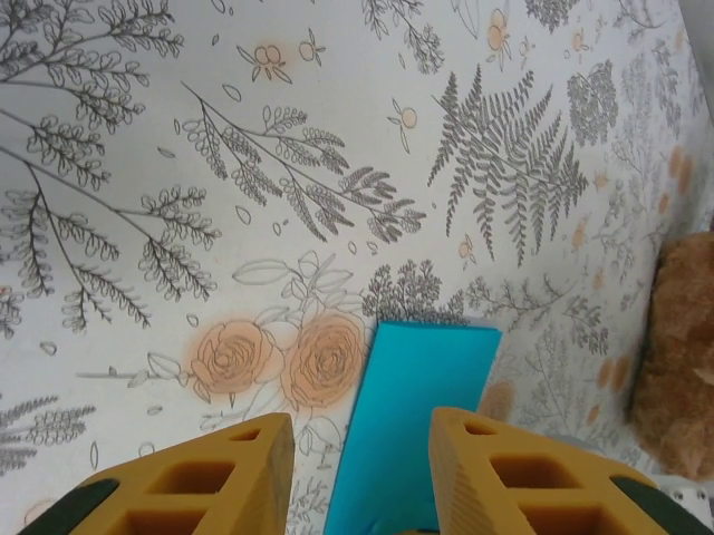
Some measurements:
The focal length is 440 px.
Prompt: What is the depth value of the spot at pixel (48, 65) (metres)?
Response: 0.103 metres

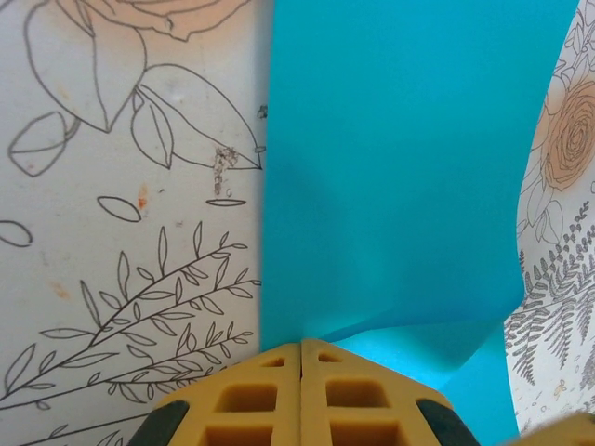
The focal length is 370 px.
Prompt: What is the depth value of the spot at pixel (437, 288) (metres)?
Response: 0.114 metres

